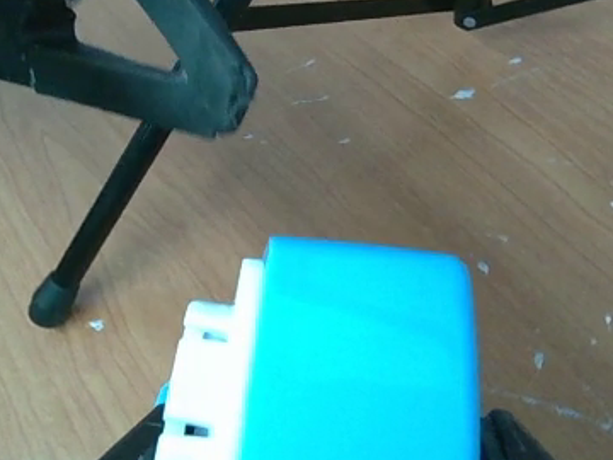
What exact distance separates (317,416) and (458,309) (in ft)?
0.07

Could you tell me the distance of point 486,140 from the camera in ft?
1.12

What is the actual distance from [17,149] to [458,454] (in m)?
0.38

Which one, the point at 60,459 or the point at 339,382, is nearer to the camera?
the point at 339,382

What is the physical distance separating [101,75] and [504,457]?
0.12 metres

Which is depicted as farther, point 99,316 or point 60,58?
point 99,316

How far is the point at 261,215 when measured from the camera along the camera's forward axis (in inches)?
13.32

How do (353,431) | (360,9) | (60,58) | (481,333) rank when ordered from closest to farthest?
1. (353,431)
2. (60,58)
3. (481,333)
4. (360,9)

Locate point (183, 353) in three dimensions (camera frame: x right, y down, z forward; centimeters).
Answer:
(-1.4, 1.4, 7.8)

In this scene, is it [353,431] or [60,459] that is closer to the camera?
[353,431]

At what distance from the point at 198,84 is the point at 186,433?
0.08 metres

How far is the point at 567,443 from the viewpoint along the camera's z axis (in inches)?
10.02

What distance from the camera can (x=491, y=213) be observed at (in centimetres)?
31.7

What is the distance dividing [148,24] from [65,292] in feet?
0.69

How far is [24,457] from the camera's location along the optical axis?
0.946 ft

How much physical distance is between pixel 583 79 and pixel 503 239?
113 millimetres

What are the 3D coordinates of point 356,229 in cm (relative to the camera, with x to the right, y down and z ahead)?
(2.4, -0.1, 32.4)

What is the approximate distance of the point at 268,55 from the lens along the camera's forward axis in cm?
40.4

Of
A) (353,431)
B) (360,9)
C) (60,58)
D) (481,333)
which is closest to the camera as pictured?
(353,431)

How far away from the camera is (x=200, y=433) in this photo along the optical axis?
0.07 meters

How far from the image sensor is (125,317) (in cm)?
31.8

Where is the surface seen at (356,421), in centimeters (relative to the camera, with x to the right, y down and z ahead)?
(0.5, 2.0, 7.1)

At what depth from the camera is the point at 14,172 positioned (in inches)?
15.10
